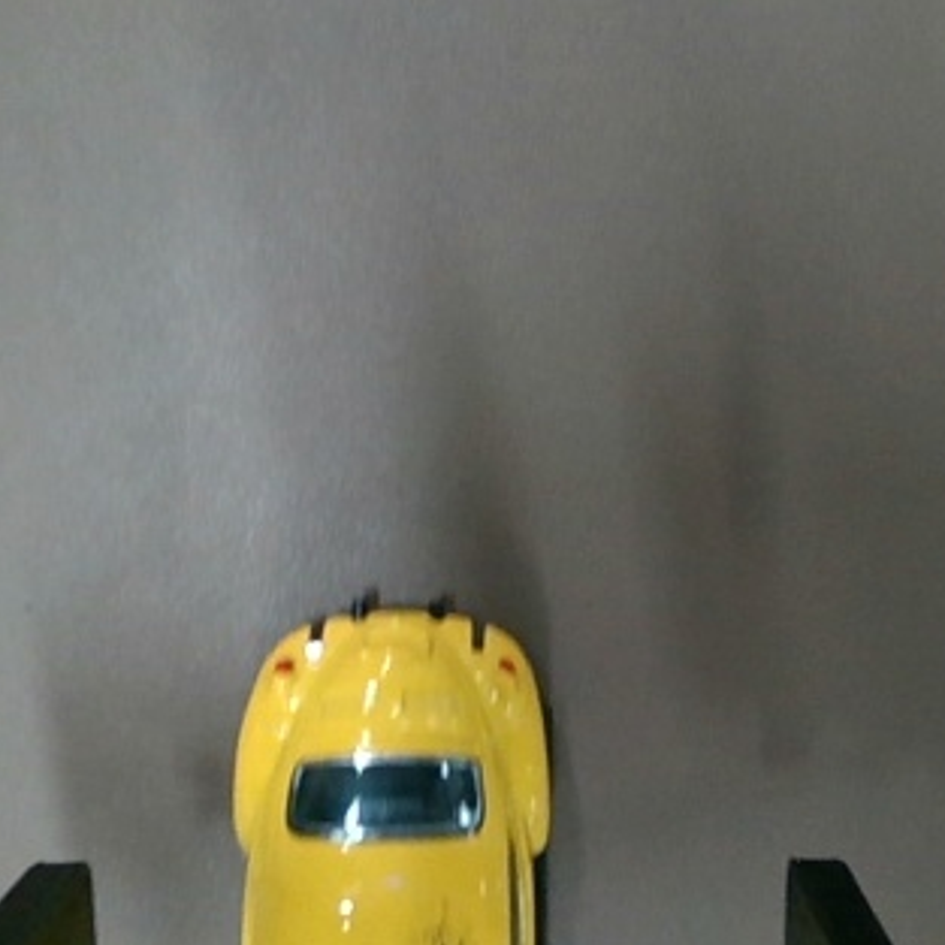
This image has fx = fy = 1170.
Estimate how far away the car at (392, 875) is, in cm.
16.0
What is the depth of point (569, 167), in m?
0.18
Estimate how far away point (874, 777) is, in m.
0.19
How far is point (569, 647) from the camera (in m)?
0.18
